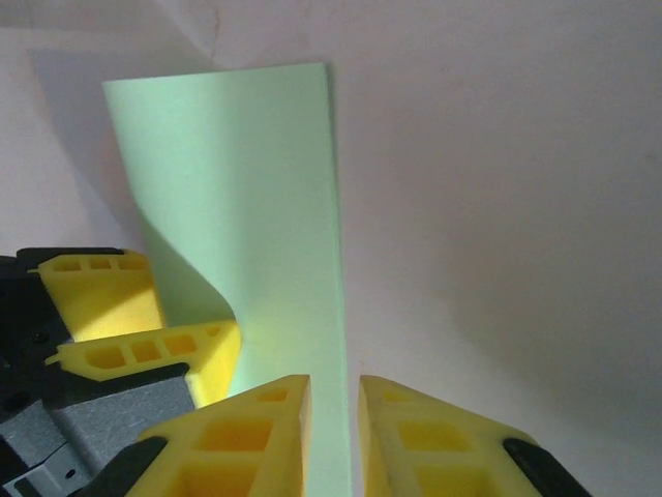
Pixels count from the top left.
**In this photo, does the spot at pixel <243, 85> lie less than 0.063 m from the point the shot was taken from? (yes/no)**
no

**For this image, determine the depth of the spot at pixel <259, 92>.**
0.117 m

**Please compute the straight-line distance between the spot at pixel <243, 85> and the spot at pixel <658, 136>.**
0.101 m

**camera to the spot at pixel <531, 456> distance pls**
0.060 m

**depth from camera for the spot at pixel <437, 339>**
0.104 m

